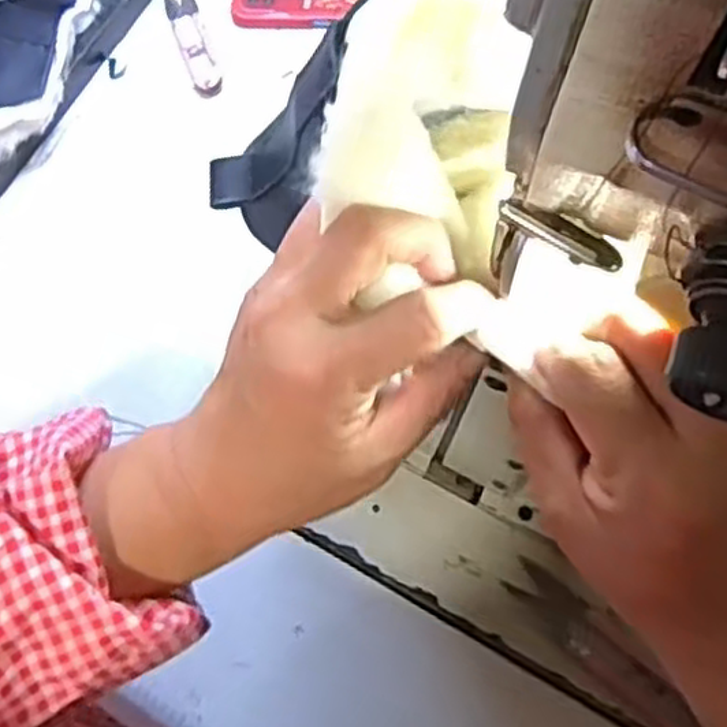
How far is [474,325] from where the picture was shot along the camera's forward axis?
0.921 feet

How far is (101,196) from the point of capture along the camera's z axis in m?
0.530

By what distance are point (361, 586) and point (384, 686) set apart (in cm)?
4.3

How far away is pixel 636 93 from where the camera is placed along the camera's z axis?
0.154m

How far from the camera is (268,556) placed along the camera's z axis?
467mm

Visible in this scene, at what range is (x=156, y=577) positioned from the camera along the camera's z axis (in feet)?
1.003

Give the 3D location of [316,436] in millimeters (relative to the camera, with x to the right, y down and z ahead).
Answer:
(-16, 19, 277)

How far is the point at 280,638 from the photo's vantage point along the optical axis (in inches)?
18.16

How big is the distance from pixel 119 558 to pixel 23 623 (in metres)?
0.034

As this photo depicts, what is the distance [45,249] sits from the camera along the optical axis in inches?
20.50

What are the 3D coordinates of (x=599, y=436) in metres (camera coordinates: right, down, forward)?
(0.061, 0.016, 0.254)

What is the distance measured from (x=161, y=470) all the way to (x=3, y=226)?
11.48 inches

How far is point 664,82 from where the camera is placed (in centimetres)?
14.9

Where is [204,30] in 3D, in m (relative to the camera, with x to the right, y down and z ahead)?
(-0.109, -0.227, 0.565)

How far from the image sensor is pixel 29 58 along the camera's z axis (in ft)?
1.678
